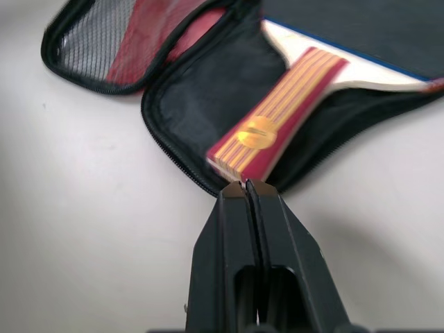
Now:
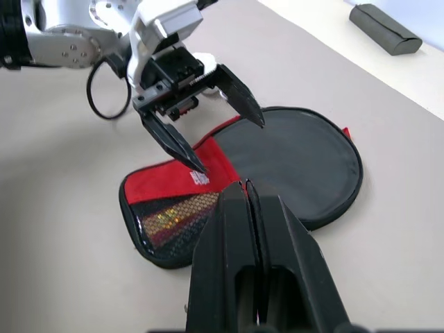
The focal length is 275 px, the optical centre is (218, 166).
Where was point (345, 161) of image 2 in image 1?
out of view
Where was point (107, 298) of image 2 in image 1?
[172, 271]
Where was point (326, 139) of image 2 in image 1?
out of view
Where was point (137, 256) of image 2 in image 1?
[198, 197]
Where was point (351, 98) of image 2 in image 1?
out of view
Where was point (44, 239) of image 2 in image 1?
[53, 207]
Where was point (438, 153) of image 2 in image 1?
out of view
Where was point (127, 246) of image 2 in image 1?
[178, 186]
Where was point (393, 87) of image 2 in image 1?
out of view
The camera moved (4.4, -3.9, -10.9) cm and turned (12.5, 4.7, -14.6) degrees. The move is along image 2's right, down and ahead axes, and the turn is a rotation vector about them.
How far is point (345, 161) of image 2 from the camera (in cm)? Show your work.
Same point in image 1: out of view, so can't triangulate
Depth ≈ 33.3 cm
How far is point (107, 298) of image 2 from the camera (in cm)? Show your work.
Same point in image 1: (172, 271)
Lens distortion: small
With the camera's turn undone = (172, 271) rotated by (-12.5, -4.7, 14.6) degrees = (105, 329)
Shift in y = 329 − 298 = 31 px
Pixels from centre = 329 − 166 = 163 px
Depth = (focal length × move down − pixels from centre × move ahead) ÷ shift = (275 × (-3.9) − 163 × (-10.9)) ÷ 31 = (-1072.5 − (-1776.7)) ÷ 31 = 704.2 ÷ 31 = 22.7 cm
